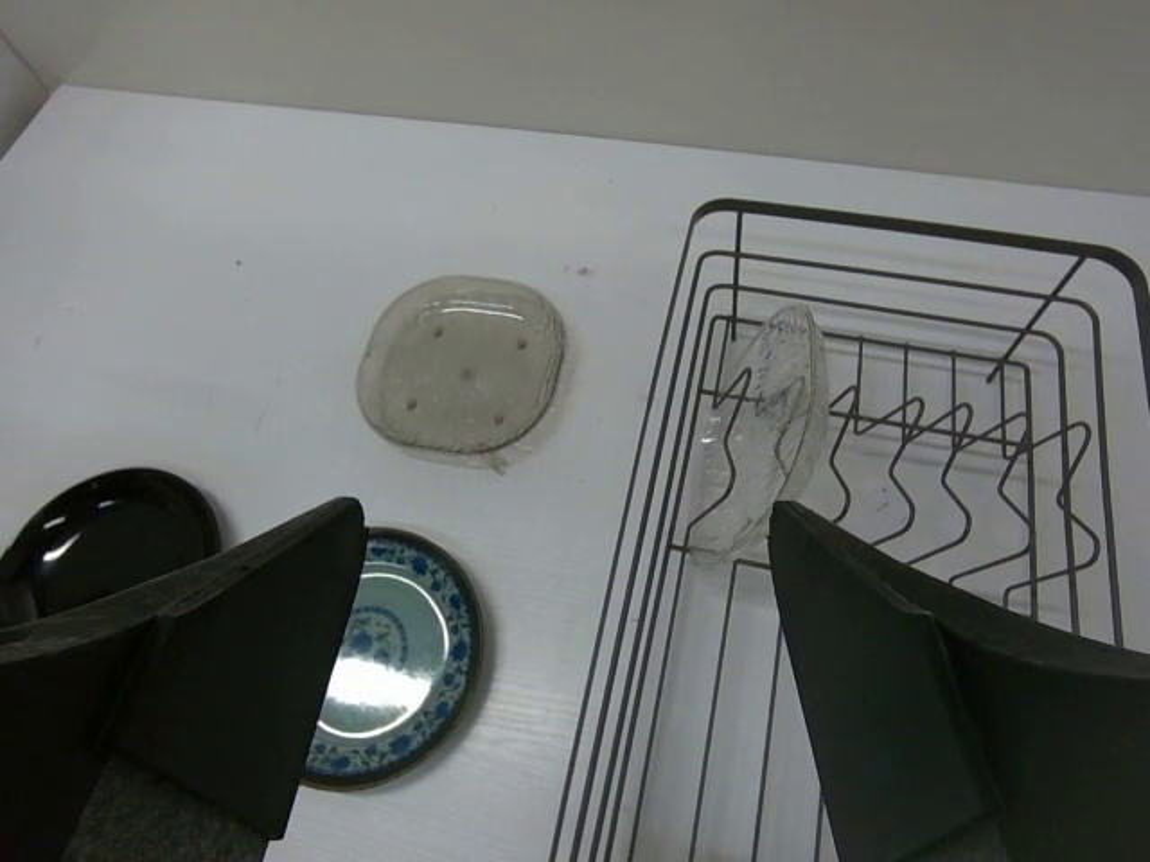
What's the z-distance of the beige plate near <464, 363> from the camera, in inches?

20.2 in

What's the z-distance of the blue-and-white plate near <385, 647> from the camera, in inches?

16.8 in

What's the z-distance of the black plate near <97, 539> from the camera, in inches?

18.4 in

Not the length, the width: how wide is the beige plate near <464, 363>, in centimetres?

14.6 cm

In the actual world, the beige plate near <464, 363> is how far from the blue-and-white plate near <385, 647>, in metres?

0.203 m

